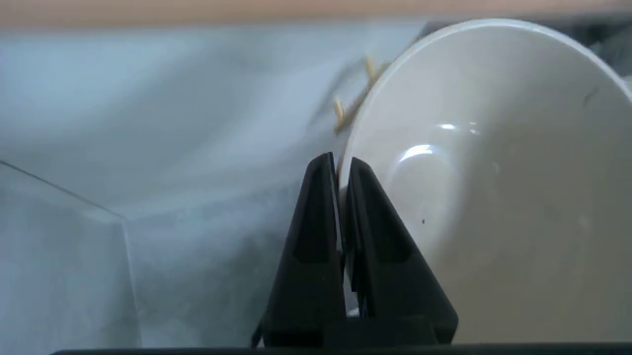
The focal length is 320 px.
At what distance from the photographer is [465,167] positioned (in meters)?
0.165

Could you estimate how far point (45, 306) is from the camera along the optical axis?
0.347 metres

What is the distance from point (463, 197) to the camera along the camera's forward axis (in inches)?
6.53

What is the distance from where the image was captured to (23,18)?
15.7 centimetres
